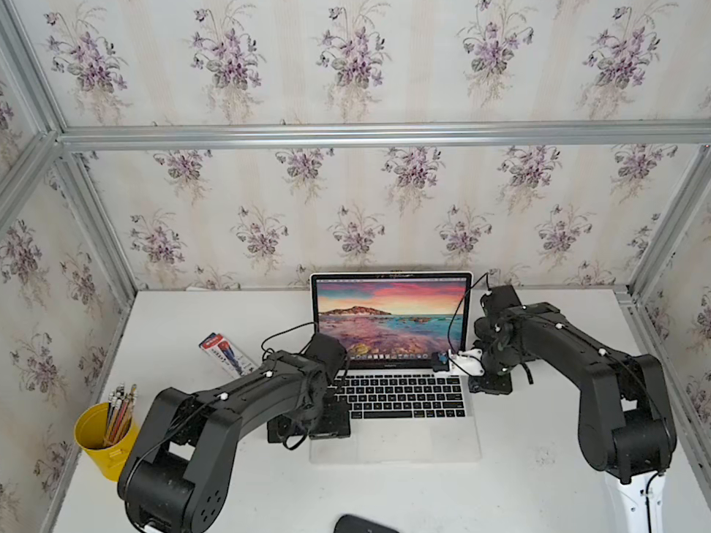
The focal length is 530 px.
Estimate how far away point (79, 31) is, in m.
0.846
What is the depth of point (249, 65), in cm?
90.3
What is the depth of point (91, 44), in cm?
86.2
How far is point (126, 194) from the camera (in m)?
1.085
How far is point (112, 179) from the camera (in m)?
1.060
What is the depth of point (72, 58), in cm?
87.7
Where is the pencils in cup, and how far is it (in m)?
(121, 409), 0.840 m
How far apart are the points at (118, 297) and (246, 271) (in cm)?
29.8
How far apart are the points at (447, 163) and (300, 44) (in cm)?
34.8
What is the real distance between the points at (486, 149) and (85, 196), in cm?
78.2
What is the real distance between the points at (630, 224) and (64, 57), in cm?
112.1
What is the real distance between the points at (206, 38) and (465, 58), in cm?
42.8
